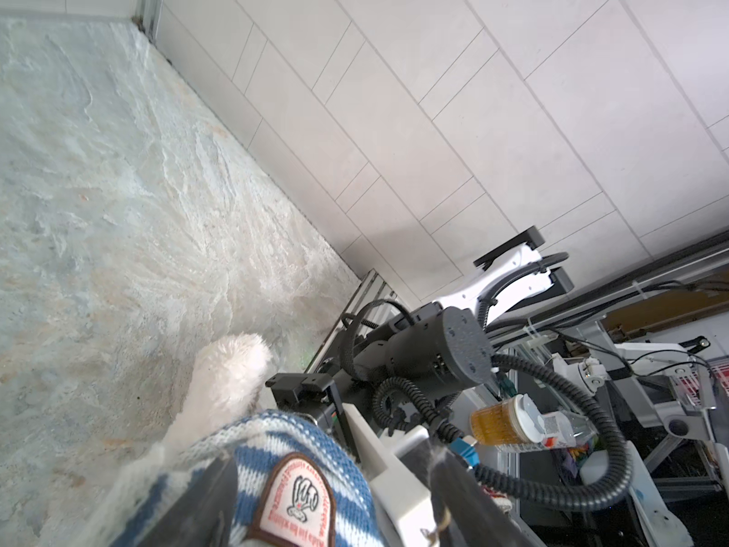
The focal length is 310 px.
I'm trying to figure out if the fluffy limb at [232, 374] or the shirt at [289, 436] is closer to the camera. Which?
shirt
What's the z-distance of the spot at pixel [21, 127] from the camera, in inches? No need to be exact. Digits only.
15
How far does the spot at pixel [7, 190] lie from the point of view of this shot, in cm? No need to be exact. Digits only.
34
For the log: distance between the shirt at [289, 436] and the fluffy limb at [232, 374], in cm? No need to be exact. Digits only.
10
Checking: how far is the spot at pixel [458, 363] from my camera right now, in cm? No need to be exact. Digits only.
21
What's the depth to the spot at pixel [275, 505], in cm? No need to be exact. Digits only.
10
